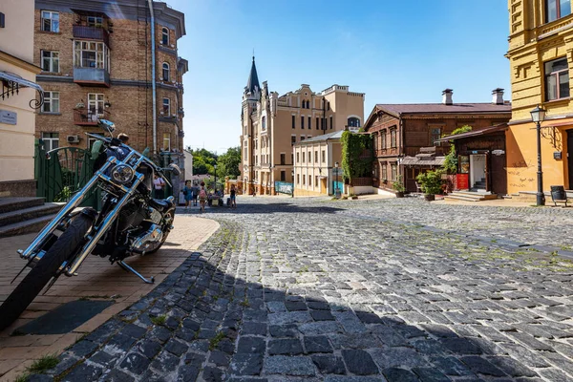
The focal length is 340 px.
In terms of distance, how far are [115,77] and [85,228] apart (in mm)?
27174

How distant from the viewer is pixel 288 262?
5941mm

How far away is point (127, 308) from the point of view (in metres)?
3.10

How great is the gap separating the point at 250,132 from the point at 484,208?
54469 mm

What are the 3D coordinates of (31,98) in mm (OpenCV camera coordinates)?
(-6337, -2286, 8336)

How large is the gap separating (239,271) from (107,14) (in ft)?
93.4

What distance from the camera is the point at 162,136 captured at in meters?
26.9

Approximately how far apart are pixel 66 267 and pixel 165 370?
1337 millimetres

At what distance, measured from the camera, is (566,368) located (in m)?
2.61

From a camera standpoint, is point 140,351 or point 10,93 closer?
point 140,351

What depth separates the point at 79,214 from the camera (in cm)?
329

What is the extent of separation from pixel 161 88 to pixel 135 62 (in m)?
2.72

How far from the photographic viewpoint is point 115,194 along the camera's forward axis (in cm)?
372

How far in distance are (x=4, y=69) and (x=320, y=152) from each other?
124 feet

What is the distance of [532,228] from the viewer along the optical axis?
9305 mm

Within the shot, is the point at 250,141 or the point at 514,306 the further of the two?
the point at 250,141

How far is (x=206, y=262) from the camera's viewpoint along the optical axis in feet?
17.4

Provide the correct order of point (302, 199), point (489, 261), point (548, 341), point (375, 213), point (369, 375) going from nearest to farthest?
1. point (369, 375)
2. point (548, 341)
3. point (489, 261)
4. point (375, 213)
5. point (302, 199)

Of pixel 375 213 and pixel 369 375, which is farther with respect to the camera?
pixel 375 213

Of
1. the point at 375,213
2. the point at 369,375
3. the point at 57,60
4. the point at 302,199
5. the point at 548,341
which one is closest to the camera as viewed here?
the point at 369,375

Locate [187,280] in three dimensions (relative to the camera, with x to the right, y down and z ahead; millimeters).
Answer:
(-1242, 1122, 4223)

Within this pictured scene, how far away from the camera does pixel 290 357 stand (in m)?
2.76

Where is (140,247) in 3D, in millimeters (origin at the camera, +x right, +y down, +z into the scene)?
(-1788, 697, 4125)
